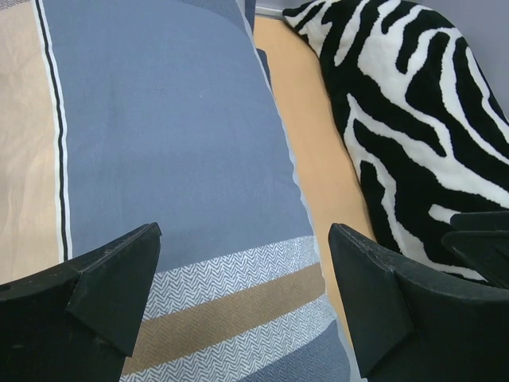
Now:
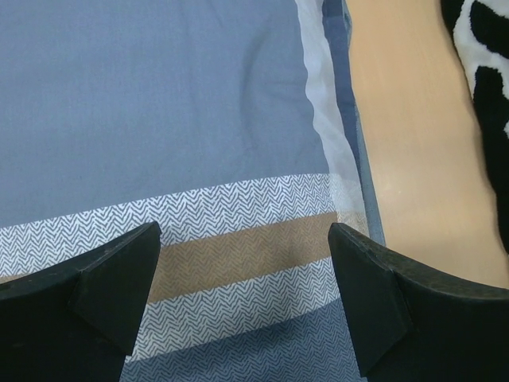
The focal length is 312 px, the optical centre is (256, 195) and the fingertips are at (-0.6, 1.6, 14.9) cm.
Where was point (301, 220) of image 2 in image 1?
[290, 275]
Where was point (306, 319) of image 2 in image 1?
[297, 354]
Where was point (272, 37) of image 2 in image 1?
[277, 142]
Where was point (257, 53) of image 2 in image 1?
[273, 153]
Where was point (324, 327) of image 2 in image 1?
[308, 360]
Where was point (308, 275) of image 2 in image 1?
[297, 319]
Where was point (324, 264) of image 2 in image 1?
[306, 309]
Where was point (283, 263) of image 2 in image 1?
[280, 310]
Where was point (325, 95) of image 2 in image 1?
[299, 179]
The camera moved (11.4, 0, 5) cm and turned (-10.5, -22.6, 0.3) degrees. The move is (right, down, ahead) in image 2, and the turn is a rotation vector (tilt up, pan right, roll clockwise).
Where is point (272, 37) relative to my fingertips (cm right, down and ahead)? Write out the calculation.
In image 1: (277, 142)
Lens distortion: small
Corrected for the turn = (277, 142) rotated by (10.5, 22.6, -0.3) degrees = (416, 69)
Disparity in x = 416 − 272 = 144 px
Pixels from centre = 416 − 256 = 160 px
Depth = (focal length × move right − pixels from centre × move ahead) / disparity = (312 × 11.4 − 160 × 5) / 144 = (3556.8 − 800) / 144 = 2756.8 / 144 = 19.1 cm
Right of the camera = (x − centre x) × depth / focal length = (272 − 256) × 19.1 / 312 = 1.0 cm
Down from the camera = (y − centre y) × depth / focal length = (37 − 195) × 19.1 / 312 = -9.7 cm
Offset = (right, down, depth) − fingertips = (1.0, -9.7, 19.1) − (-0.6, 1.6, 14.9) = (1.6, -11.3, 4.2) cm
Would closing now pinch that exact spot? no
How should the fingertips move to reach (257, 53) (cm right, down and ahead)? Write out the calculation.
In image 1: (273, 153)
Lens distortion: small
Corrected for the turn = (273, 153) rotated by (10.5, 22.6, -0.3) degrees = (410, 83)
Disparity in x = 410 − 257 = 153 px
Pixels from centre = 410 − 256 = 154 px
Depth = (focal length × move right − pixels from centre × move ahead) / disparity = (312 × 11.4 − 154 × 5) / 153 = (3556.8 − 770) / 153 = 2786.8 / 153 = 18.2 cm
Right of the camera = (x − centre x) × depth / focal length = (257 − 256) × 18.2 / 312 = 0.1 cm
Down from the camera = (y − centre y) × depth / focal length = (53 − 195) × 18.2 / 312 = -8.3 cm
Offset = (right, down, depth) − fingertips = (0.1, -8.3, 18.2) − (-0.6, 1.6, 14.9) = (0.7, -9.9, 3.3) cm
Would closing now pinch that exact spot? no
